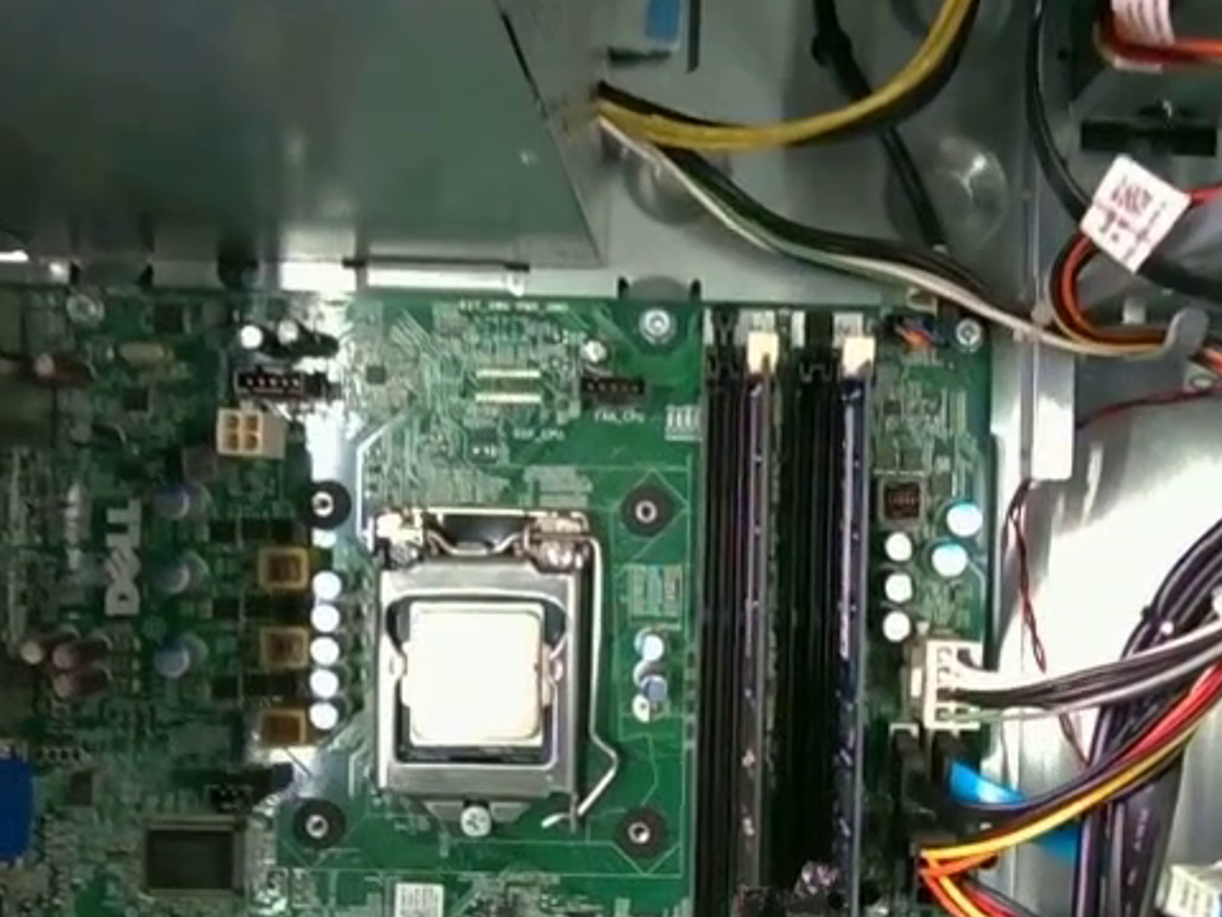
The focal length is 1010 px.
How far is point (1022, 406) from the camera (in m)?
0.246
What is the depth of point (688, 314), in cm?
23.7
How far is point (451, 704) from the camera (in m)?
0.231
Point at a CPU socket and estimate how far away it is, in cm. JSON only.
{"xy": [490, 594], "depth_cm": 23.1}
